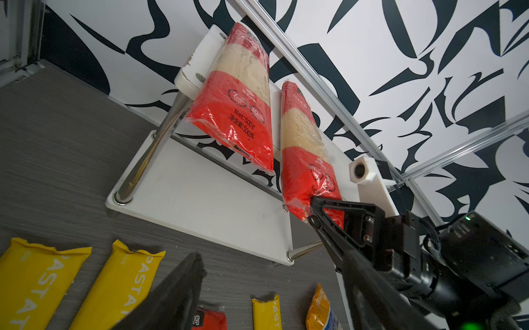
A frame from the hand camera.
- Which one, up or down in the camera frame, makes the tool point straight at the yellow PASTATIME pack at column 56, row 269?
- It's down.
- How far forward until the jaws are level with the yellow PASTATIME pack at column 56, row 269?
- Approximately 10.7cm.
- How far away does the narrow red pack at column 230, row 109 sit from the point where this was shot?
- Around 16.2cm.
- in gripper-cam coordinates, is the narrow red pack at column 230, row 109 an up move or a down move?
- Up in the wrist-cam view.
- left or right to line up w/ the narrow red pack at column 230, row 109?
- Left for the narrow red pack at column 230, row 109.
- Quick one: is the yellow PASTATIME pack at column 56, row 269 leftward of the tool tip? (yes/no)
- yes
